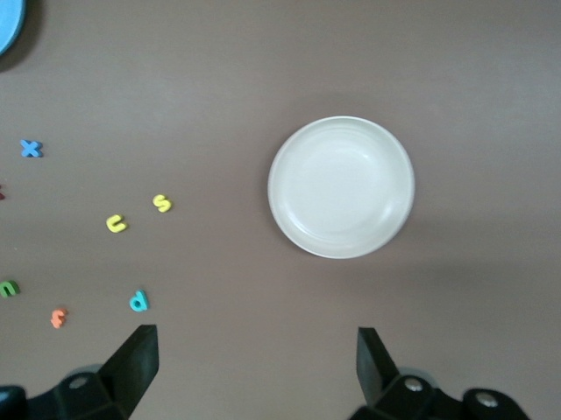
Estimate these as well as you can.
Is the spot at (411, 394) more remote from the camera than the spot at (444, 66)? no
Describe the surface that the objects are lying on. A plain, smooth greyish-brown surface
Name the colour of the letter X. Blue
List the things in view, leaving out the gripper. A plate, several small colourful letters, and part of a blue object
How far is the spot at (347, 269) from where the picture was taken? 51.3 centimetres
